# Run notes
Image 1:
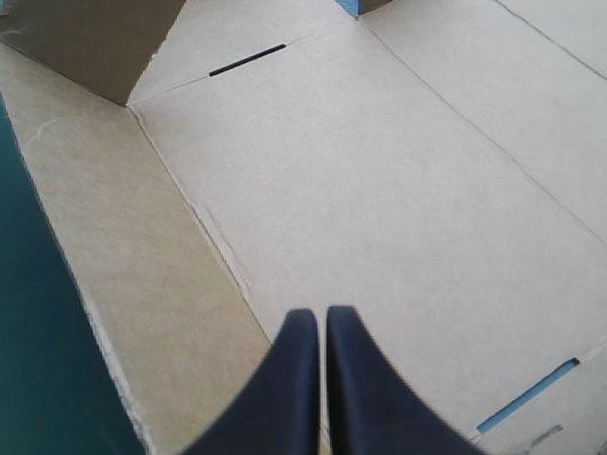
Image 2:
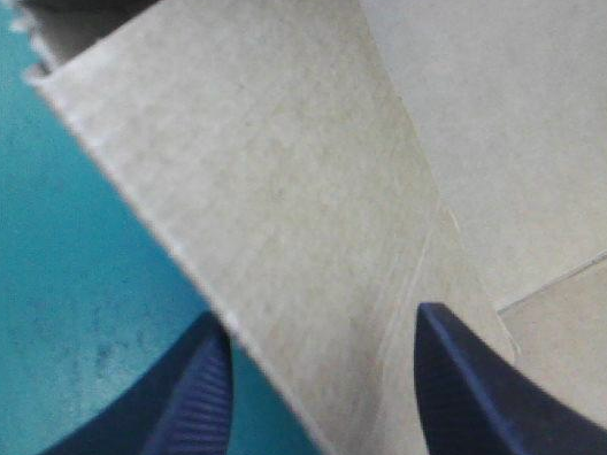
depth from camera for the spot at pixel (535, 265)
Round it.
10 inches
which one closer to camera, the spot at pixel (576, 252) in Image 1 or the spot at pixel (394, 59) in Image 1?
the spot at pixel (576, 252) in Image 1
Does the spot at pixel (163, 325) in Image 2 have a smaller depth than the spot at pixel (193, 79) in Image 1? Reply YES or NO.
YES
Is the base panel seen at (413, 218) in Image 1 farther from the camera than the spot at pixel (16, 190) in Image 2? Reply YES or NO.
YES
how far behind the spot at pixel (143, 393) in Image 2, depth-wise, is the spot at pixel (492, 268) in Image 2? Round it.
7 inches
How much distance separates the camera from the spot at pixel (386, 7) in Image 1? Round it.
17 inches
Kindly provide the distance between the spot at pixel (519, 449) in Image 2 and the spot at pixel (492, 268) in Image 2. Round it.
8 inches
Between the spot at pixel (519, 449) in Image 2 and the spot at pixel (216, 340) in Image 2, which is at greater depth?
the spot at pixel (216, 340) in Image 2
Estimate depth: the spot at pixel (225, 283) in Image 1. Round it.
12 inches
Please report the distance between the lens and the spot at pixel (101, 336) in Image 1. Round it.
8 inches
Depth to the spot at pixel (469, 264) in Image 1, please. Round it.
12 inches
